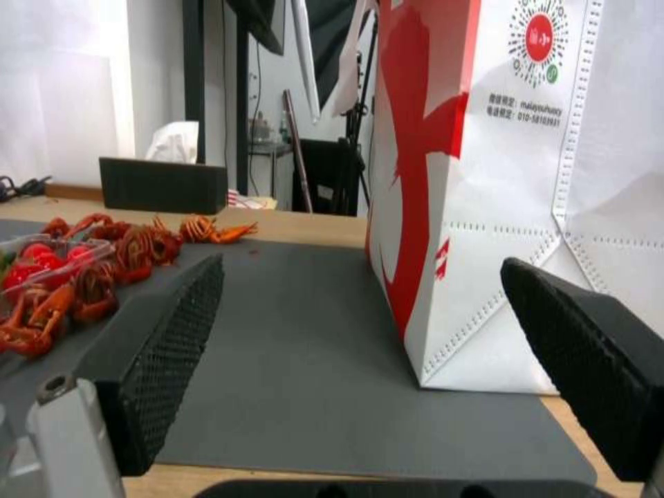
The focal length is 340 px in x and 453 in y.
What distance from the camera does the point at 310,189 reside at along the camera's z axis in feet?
9.28

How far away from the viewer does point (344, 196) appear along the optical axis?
2.45 metres

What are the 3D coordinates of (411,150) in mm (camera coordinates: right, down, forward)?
(63, -59, 270)

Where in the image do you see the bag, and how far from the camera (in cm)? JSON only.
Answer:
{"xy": [526, 173], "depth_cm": 21.5}

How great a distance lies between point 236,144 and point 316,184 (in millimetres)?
1469

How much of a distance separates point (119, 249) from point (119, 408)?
15.31 inches

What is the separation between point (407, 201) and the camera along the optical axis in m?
0.28

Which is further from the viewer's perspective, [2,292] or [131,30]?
[131,30]

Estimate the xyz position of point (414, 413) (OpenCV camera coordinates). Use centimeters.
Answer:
(5.4, 8.2, 22.1)

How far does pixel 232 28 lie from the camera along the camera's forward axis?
3.981ft

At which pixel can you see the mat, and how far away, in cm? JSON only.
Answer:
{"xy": [304, 346], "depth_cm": 28.5}

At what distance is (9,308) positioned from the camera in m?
0.27

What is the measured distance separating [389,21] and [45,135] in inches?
33.14

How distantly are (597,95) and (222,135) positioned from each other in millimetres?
1181

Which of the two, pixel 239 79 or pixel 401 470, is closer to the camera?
pixel 401 470

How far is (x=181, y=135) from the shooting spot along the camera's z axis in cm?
72.0

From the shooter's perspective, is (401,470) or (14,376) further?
(14,376)

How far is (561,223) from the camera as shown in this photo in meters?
0.22

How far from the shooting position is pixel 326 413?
217mm
